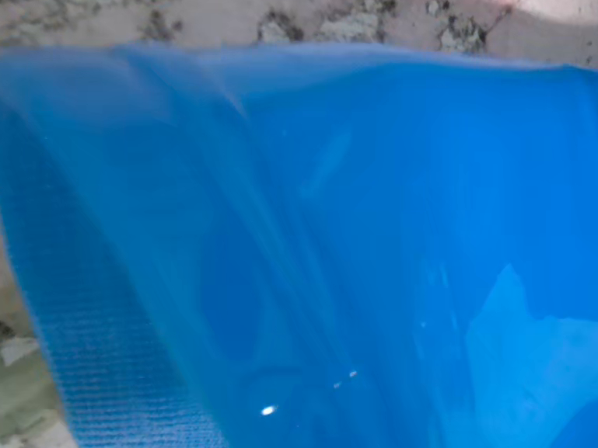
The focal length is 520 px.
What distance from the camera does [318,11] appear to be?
139 millimetres

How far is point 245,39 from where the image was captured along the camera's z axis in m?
0.13

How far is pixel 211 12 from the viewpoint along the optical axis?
0.13 metres

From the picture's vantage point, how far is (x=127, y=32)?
12.6 centimetres

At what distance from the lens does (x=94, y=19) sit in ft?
0.41

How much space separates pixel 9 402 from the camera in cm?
12.7
